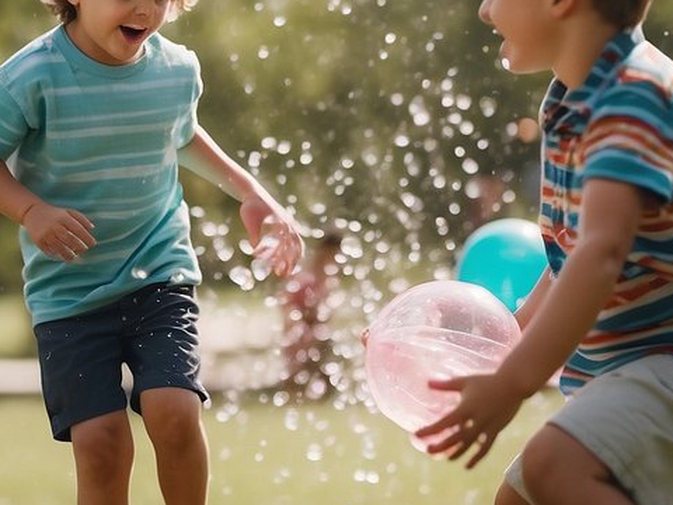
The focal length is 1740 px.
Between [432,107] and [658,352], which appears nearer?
[658,352]

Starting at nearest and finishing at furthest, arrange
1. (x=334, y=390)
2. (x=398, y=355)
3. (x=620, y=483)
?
(x=620, y=483), (x=398, y=355), (x=334, y=390)

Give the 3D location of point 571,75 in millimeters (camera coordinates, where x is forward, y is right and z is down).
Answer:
(3589, 486, -367)

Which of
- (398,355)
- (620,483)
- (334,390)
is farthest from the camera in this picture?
(334,390)

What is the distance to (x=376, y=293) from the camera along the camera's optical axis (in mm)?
6509

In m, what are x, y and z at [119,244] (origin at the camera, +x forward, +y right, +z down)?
(4.19, -0.52, -0.02)

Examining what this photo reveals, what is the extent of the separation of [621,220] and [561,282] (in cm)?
16

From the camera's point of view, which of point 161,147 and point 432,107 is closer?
point 161,147

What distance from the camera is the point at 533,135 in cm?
465

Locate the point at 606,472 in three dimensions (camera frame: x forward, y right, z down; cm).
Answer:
(335, 51, 42)

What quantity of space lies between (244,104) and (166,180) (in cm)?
304

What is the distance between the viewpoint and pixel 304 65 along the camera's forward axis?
25.9 ft

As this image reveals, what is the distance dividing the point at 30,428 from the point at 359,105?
6.05 m

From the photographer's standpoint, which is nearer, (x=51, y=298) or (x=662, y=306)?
(x=662, y=306)

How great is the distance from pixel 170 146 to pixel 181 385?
595mm

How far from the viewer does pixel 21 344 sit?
33.5 meters

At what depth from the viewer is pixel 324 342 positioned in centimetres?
729

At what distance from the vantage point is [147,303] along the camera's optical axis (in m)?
4.22

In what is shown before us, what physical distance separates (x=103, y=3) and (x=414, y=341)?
1089mm

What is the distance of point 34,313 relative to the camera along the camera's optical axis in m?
4.20

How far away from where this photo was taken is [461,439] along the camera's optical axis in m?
3.20

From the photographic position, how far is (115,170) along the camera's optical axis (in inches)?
164

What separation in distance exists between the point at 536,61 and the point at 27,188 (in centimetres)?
130
